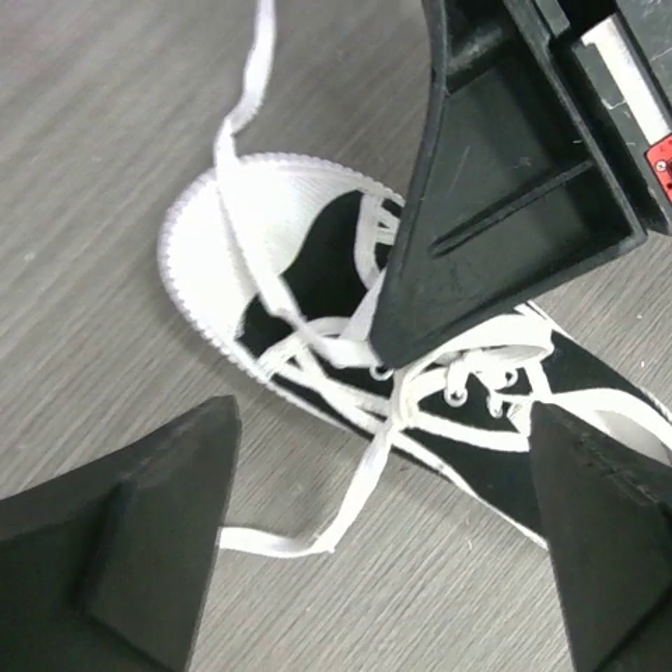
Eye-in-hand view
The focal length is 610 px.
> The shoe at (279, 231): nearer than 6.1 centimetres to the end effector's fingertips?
no
